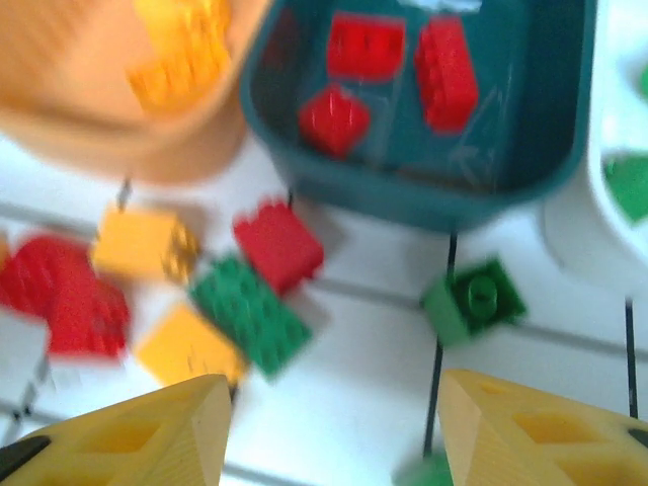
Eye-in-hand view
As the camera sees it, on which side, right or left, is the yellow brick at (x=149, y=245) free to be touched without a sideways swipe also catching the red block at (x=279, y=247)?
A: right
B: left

B

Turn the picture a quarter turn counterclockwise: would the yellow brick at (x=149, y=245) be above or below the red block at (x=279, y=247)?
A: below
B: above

A

